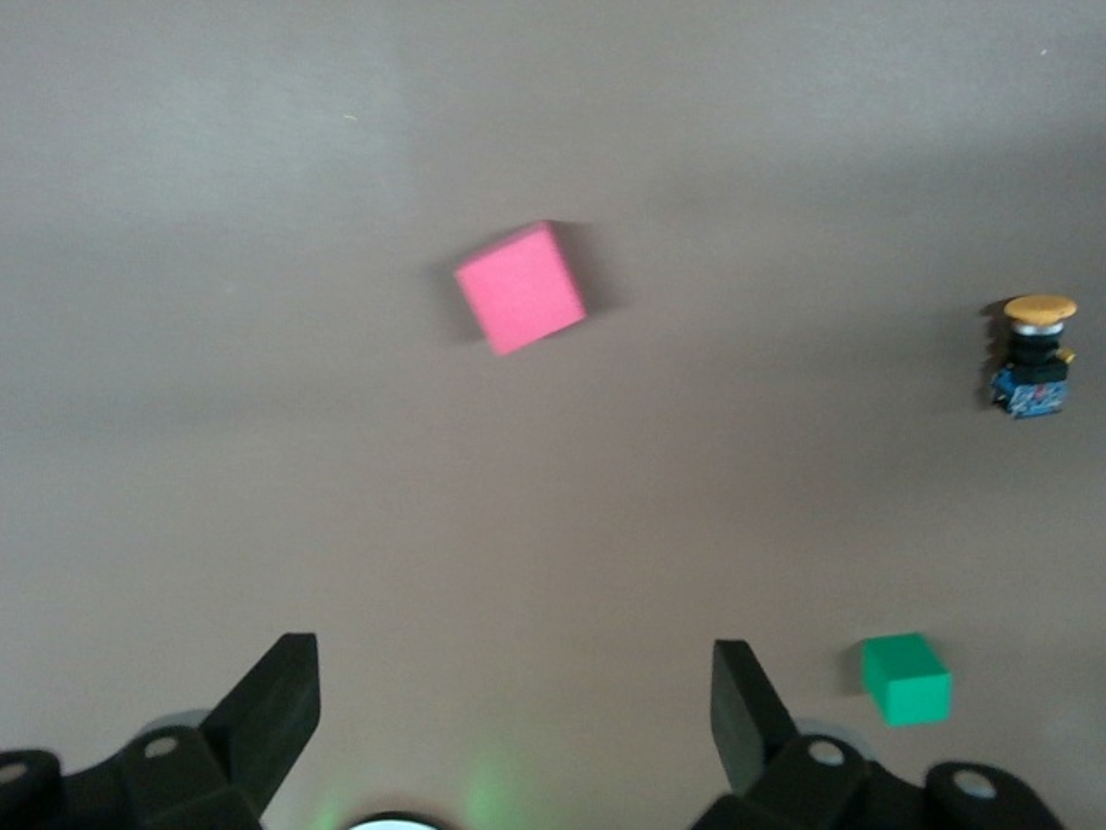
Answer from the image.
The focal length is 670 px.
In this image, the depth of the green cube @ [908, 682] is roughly 53.1 centimetres.
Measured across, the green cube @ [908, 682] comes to 6.8 centimetres.
